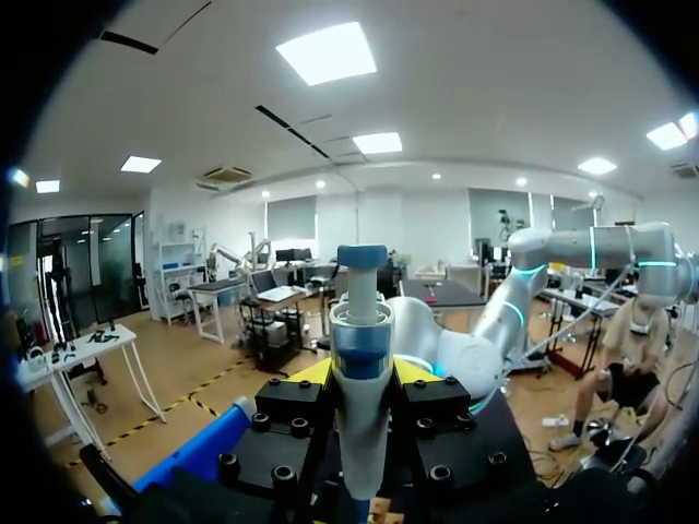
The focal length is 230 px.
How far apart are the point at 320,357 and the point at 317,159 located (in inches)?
116.44

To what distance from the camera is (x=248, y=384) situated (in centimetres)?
179.9

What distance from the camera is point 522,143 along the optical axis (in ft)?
7.185

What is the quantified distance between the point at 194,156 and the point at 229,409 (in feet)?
11.717

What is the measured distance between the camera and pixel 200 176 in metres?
3.169

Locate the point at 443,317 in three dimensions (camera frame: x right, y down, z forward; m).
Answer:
(1.195, 0.639, 3.135)

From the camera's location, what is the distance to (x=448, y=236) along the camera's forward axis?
4958 millimetres

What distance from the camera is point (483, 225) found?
15.622 ft

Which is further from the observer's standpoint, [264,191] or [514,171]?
[264,191]

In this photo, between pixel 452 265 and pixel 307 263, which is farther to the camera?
pixel 307 263

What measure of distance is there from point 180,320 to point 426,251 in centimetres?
532.9

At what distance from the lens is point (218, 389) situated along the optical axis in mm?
1641

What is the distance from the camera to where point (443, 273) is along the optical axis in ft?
11.392

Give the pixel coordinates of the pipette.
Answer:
(360, 311)

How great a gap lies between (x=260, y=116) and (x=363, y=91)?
1090 mm

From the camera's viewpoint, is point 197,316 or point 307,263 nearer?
point 197,316

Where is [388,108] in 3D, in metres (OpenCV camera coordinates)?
(0.284, -1.674, 1.927)

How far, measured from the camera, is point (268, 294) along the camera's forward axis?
85.11 inches
